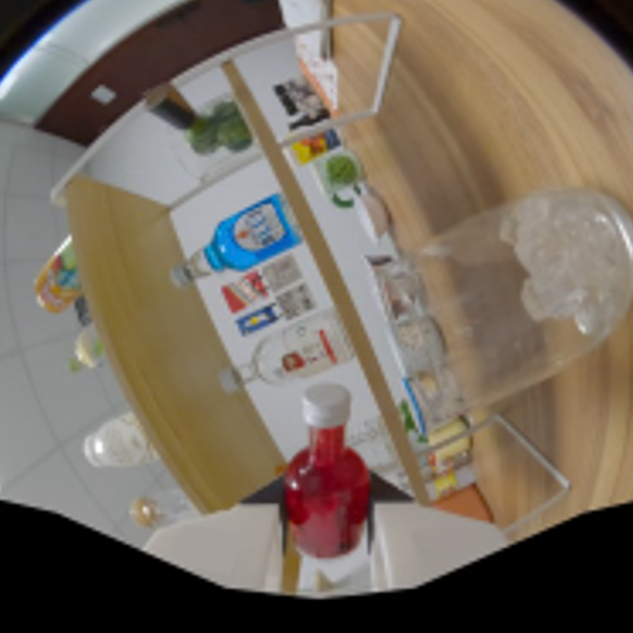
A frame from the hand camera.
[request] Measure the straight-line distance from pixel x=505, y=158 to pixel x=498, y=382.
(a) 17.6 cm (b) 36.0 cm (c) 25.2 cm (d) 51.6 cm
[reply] a
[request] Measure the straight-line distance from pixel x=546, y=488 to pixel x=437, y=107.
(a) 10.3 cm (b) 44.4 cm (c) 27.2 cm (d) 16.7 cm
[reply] b
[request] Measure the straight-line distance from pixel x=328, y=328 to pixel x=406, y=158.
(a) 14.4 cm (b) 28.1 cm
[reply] b
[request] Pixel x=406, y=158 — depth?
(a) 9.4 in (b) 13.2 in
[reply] b
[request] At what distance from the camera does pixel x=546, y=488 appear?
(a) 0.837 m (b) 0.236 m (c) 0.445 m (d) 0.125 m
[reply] b
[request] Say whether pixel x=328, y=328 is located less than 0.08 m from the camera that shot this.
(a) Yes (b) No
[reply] b
